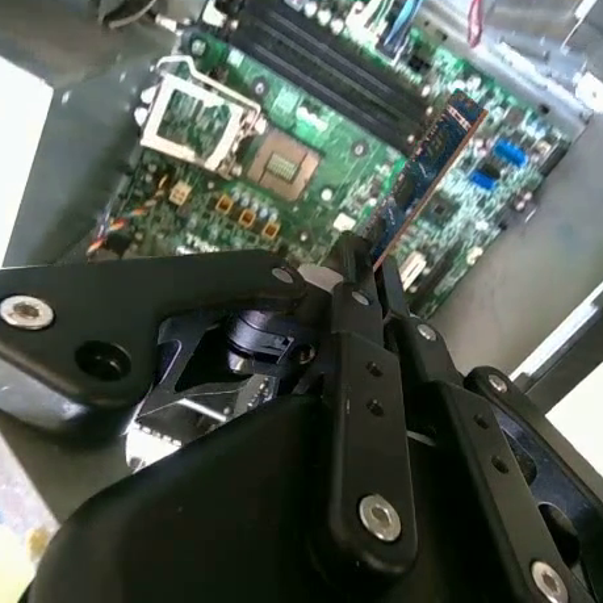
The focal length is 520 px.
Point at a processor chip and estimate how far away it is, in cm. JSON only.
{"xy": [284, 163], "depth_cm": 35.4}
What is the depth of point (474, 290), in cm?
37.6
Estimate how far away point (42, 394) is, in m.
0.063
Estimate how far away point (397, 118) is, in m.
0.333
